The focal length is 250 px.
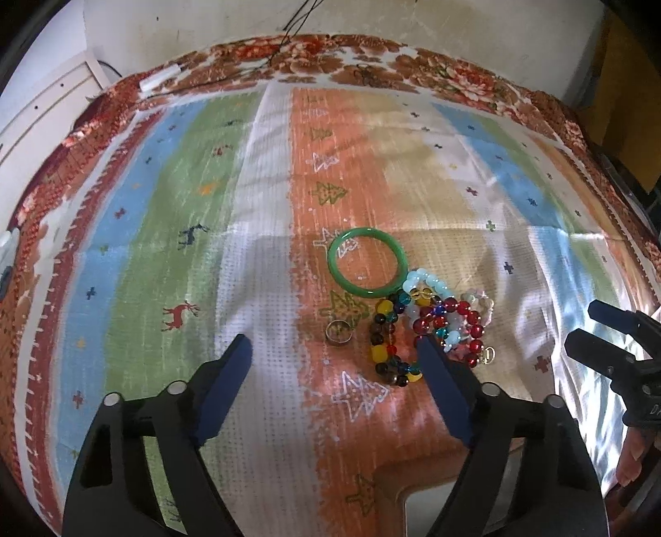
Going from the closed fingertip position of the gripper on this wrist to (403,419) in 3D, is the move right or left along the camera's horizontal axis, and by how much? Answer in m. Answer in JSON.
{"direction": "right", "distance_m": 0.051}

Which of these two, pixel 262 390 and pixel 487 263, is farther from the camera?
pixel 487 263

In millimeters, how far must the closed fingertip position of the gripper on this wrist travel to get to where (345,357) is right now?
61

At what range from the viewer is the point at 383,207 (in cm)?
26.6

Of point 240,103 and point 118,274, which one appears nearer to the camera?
point 118,274

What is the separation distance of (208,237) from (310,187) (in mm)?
124

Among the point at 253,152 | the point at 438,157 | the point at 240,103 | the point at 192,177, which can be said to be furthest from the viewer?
the point at 240,103

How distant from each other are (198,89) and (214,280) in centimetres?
57.1

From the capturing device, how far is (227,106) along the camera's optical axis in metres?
0.379

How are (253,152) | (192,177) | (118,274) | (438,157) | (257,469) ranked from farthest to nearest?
1. (438,157)
2. (253,152)
3. (192,177)
4. (118,274)
5. (257,469)

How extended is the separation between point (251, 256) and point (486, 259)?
239mm

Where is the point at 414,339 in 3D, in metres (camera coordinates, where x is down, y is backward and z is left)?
(0.052, -0.185, -0.062)

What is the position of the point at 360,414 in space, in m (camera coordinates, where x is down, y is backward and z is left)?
(0.100, -0.160, -0.018)

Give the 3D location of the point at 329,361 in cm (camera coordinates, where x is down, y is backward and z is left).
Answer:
(6.5, -18.0, 0.4)

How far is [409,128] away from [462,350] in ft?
1.189

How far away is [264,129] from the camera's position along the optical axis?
334 millimetres

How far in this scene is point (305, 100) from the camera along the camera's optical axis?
39.4 centimetres

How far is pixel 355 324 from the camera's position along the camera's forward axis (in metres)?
0.199

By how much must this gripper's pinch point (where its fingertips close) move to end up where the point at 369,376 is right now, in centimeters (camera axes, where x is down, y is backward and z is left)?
(4.3, -4.7, -2.6)

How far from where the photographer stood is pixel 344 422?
0.155 m

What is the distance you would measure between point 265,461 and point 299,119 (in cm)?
43.7

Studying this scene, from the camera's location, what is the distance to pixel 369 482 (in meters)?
0.134

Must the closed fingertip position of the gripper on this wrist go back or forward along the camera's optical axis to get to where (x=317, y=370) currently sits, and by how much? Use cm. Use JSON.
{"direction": "forward", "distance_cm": 4.5}

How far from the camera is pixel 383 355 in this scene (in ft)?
0.607

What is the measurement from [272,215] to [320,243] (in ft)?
0.198

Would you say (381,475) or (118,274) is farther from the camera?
(118,274)

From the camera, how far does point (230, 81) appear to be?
46.0cm
